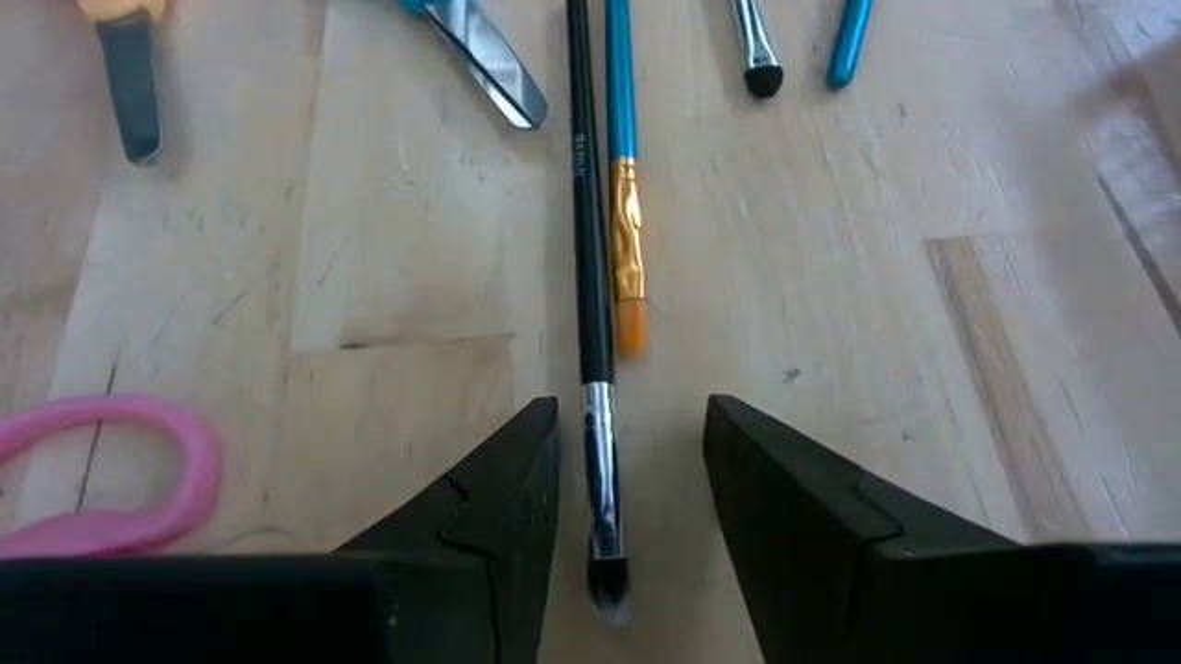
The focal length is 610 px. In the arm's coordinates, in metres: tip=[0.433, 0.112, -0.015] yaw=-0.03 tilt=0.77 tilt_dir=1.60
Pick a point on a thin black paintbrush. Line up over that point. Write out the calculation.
Thin black paintbrush: at (593, 240)
Where the gripper would land: (643, 437)
Error right in the picture ≈ -0.008 m
Error up in the picture ≈ 0.039 m
Picture right, in the arm's axes = (cos(yaw), sin(yaw)) = (cos(-0.03), sin(-0.03)) = (1.000, -0.030)
Picture up, in the arm's axes = (-sin(yaw), cos(yaw)) = (0.030, 1.000)
Move = error right · picture right + error up · picture up = -0.008 · (1.000, -0.030) + 0.039 · (0.030, 1.000) = (-0.007, 0.039) m
Goal = tip + move = (0.433, 0.112) + (-0.007, 0.039) = (0.426, 0.151) m
Distance to move = √((-0.007)² + 0.039²) = 0.040 m
Lined up already (within 0.02 m)? 0.040 ≥ 0.02, so no
